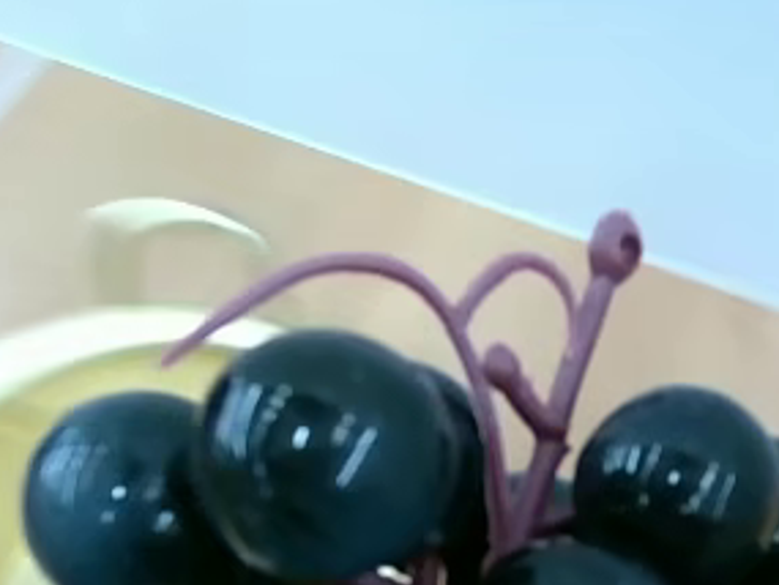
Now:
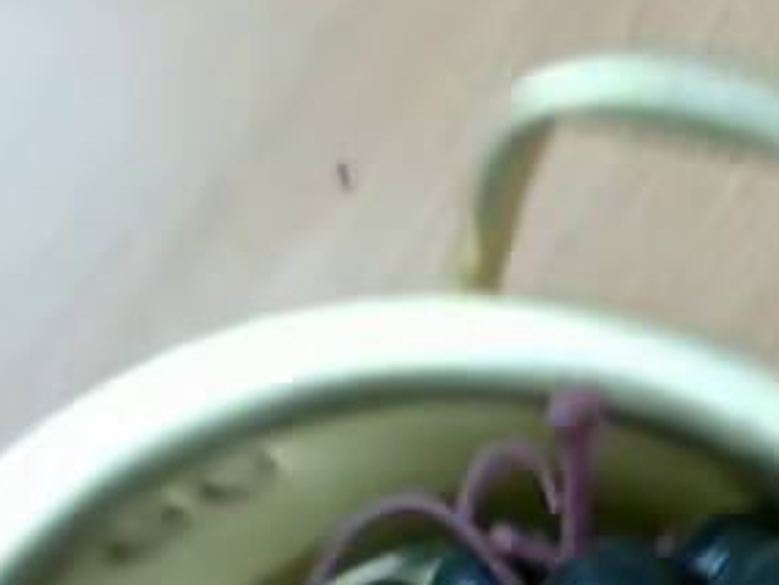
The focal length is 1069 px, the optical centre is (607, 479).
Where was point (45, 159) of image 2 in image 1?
out of view
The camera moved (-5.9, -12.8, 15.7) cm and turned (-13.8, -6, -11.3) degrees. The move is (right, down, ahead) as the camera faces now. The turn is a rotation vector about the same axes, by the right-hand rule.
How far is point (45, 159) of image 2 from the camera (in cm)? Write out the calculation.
Match in image 1: out of view, so can't triangulate
Depth ≈ 25.0 cm
